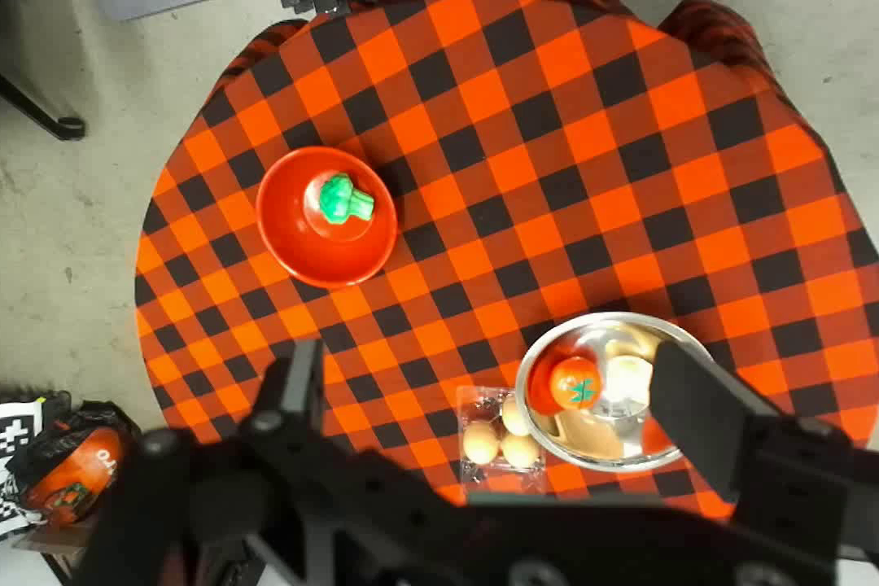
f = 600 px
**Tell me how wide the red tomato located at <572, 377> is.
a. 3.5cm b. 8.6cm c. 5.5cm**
c

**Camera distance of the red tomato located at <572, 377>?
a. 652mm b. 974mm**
a

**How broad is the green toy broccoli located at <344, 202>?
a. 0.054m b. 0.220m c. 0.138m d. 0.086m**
a

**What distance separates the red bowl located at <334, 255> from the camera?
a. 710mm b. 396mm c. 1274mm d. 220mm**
a

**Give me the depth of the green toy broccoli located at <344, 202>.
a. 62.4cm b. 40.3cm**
a

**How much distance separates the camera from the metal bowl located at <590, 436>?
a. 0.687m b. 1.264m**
a

